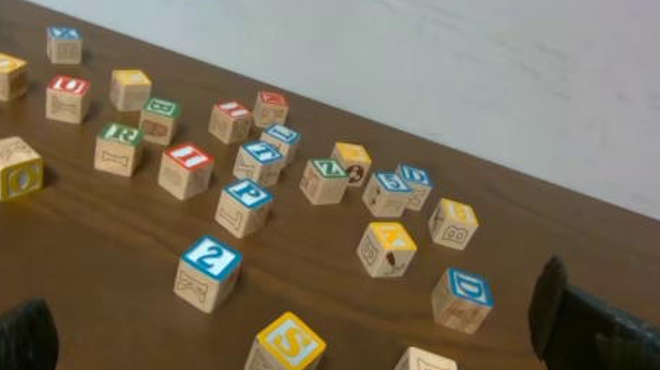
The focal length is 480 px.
Which way, left or right in the camera's view, would the cube @ (8, 160) move if kicked on the side turned toward the butterfly block @ (463, 303)?
Answer:
left
If you stood behind the camera looking the way it points, which hand would be on the side of the cube @ (8, 160): left or right?
Answer:
left
After rotating the image 180 degrees, would the butterfly block @ (463, 303) be shown higher than the cube @ (8, 160)?
Answer:
yes
After flipping this image so left swaps with right, is the butterfly block @ (463, 303) on the left or right?
Answer:
left
If fog creeps into the image from the top edge, which of the cube @ (8, 160) or the butterfly block @ (463, 303) is swallowed first?
Answer:
the cube
